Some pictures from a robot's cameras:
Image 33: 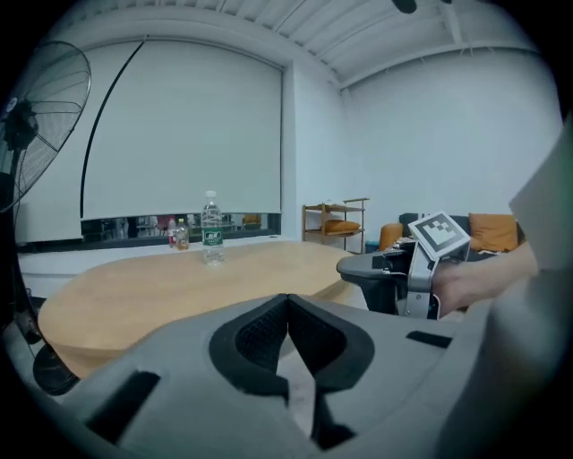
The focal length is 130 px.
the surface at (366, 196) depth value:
5.5 feet
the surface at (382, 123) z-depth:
4.3 feet
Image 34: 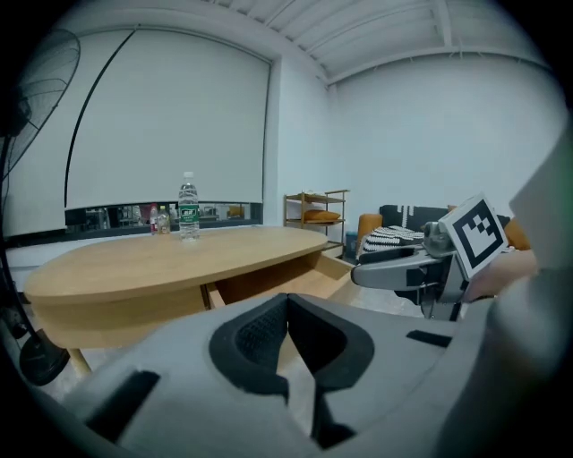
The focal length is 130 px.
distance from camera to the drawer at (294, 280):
1.3 feet
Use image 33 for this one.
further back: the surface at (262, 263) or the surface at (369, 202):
the surface at (369, 202)
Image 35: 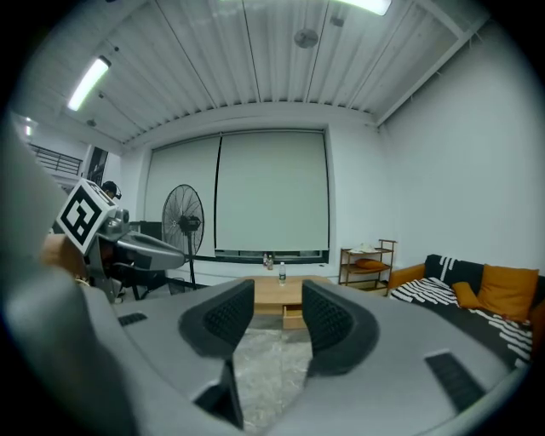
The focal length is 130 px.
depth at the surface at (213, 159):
6.5 feet
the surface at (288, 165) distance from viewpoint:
6.4 feet
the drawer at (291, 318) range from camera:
2.5 feet
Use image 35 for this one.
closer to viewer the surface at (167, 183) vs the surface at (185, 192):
the surface at (185, 192)
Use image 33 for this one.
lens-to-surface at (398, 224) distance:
3.8 feet
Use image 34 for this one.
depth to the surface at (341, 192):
5.0 feet
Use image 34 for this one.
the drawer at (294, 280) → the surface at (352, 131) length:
7.1 feet
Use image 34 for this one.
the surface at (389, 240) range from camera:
3.0 feet
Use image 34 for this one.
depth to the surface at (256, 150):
4.1 feet
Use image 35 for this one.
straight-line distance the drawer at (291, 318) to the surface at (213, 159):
7.9 feet
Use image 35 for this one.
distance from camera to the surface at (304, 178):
6.4 feet
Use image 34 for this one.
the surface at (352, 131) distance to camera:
5.2 feet
